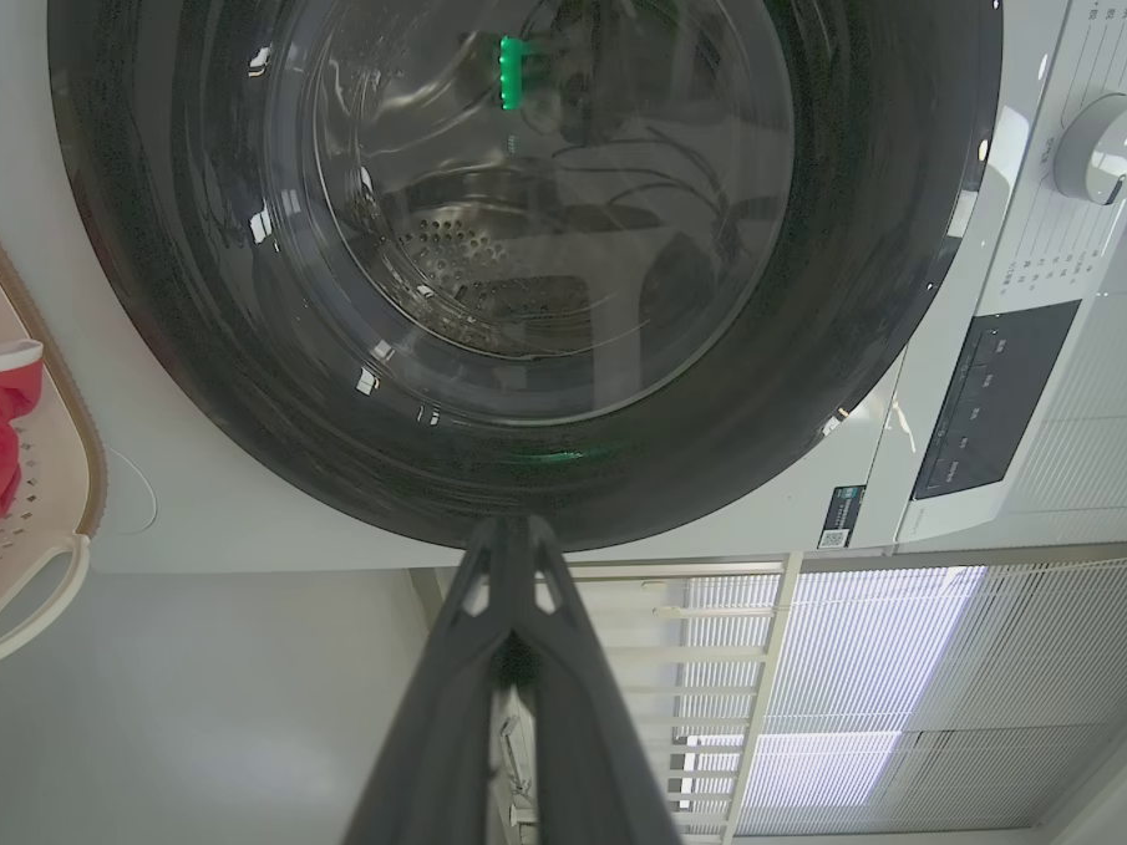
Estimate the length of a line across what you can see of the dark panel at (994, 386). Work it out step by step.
Actual span ≈ 13.8 cm
Opposite edges: (951, 493), (1027, 309)
Span in the image = √((1027 − 951)² + (493 − 309)²) = 199 px
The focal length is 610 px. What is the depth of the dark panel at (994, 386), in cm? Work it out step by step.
Distance = focal length × actual span / span in the image = 610 × 13.8 / 199 = 42.3 cm
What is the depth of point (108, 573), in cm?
50.5
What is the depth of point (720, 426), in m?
0.381
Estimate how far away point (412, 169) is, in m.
0.376
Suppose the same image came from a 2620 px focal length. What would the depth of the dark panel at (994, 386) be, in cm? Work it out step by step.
Distance = focal length × actual span / span in the image = 2620 × 13.8 / 199 = 181.7 cm
